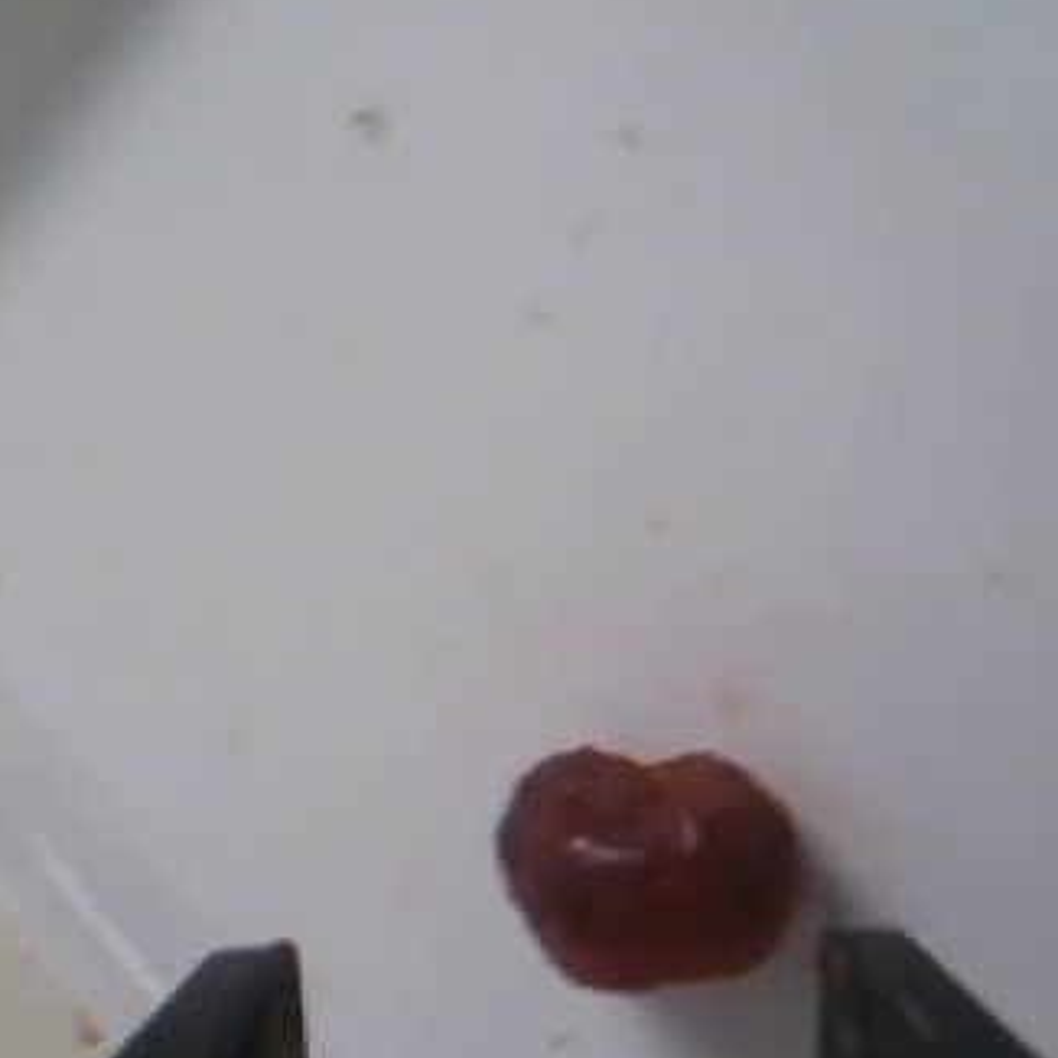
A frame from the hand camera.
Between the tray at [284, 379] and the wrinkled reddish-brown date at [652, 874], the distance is 6 cm.
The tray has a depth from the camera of 15 cm.
